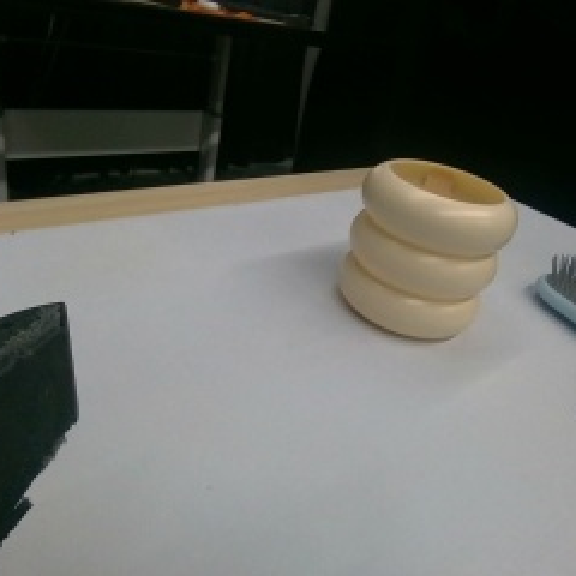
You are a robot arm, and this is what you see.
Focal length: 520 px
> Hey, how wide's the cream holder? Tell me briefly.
The cream holder: about 0.10 m.
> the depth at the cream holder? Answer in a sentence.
It's 0.31 m away.
